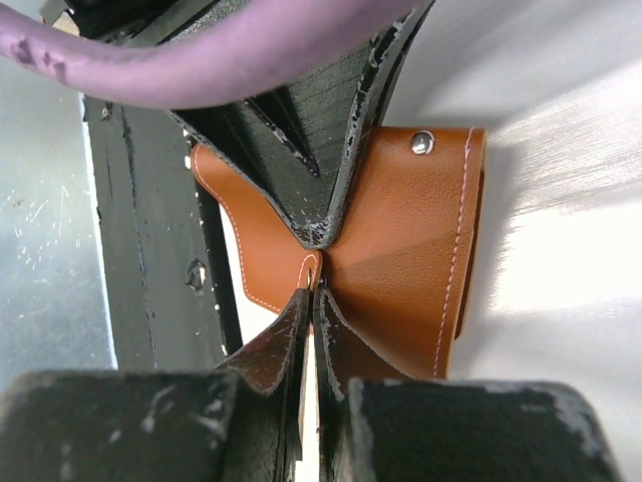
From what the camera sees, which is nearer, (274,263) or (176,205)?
(274,263)

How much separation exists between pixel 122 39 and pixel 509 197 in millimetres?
115

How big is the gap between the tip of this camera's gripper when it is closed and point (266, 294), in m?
0.029

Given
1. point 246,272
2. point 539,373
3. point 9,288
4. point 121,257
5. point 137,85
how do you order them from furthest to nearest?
point 9,288
point 121,257
point 246,272
point 539,373
point 137,85

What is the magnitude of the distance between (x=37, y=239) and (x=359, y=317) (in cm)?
38.0

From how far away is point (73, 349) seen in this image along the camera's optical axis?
0.327 meters

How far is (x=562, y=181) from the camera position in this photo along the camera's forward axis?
0.368 feet

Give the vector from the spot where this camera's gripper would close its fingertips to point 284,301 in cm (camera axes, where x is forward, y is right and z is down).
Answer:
(1.7, -1.2, 0.4)

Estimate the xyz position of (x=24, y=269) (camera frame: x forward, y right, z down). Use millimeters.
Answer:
(406, -310, 26)

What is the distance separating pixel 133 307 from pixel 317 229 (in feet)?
0.594

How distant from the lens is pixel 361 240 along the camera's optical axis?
0.131 m

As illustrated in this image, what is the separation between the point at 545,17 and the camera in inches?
4.52

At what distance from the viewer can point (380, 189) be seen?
12.3cm

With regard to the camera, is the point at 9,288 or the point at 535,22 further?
the point at 9,288

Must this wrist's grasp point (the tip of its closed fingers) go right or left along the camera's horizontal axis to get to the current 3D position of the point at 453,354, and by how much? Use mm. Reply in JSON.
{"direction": "right", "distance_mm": 49}

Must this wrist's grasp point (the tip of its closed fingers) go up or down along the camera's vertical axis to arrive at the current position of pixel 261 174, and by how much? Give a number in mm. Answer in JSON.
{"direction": "up", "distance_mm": 43}

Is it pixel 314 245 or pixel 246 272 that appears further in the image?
pixel 246 272

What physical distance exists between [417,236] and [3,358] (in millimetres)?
547

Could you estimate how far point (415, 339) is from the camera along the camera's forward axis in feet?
0.418

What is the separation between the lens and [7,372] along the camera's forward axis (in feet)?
1.476

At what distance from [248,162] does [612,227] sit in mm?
106

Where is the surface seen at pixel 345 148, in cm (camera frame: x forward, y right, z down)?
(11.1, 0.7, -2.7)

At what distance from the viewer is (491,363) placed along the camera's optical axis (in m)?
0.125

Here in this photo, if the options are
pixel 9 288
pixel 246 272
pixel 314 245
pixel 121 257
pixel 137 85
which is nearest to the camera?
pixel 137 85

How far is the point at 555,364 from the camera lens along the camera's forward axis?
0.113m

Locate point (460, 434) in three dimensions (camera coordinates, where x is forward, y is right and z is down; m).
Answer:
(0.031, 0.011, 0.015)
